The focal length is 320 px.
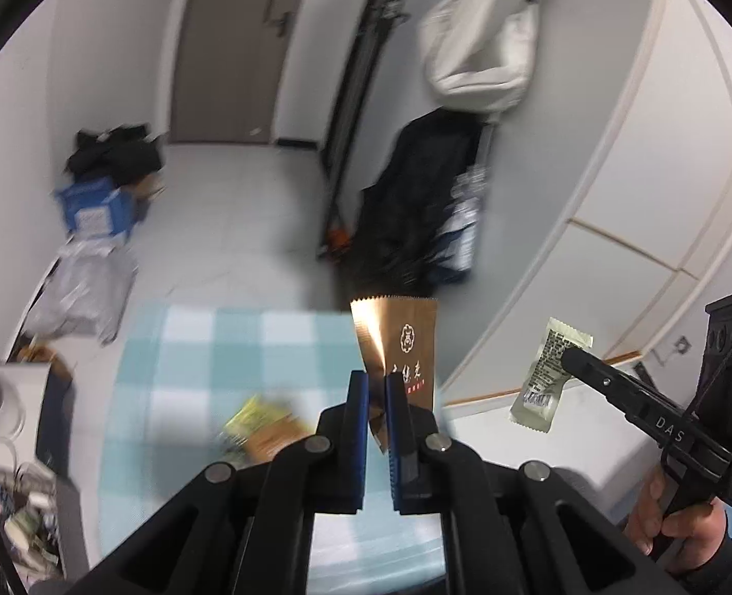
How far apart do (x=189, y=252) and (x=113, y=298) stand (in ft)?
1.387

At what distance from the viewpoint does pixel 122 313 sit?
0.810m

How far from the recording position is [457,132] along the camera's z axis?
0.496 metres

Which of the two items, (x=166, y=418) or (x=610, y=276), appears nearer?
(x=166, y=418)

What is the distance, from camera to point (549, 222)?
0.407 m

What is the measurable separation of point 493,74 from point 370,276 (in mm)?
461

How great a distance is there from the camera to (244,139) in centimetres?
211.3

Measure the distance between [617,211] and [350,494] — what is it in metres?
0.585

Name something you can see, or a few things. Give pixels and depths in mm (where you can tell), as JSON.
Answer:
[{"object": "blue box", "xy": [94, 207]}, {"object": "copper foil sachet", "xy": [398, 346], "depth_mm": 130}, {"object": "white cabinet", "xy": [632, 186], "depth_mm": 369}, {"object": "blue-and-white check cloth", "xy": [210, 346], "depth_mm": 390}, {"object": "hanging white bag", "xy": [478, 42], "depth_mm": 365}, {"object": "black bag", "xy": [421, 202], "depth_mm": 546}]

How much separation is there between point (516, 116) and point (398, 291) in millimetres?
409

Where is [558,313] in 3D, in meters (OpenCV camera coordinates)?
(0.413, 0.032, 0.589)

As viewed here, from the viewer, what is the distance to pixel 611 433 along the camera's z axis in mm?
979

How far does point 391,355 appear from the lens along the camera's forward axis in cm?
12.7

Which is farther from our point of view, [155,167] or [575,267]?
[155,167]

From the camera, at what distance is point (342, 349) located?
448mm

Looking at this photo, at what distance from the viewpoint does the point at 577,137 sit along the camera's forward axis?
1.095 ft

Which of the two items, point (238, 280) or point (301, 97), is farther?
point (301, 97)

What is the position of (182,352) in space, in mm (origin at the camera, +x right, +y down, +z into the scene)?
(-245, 72, 369)
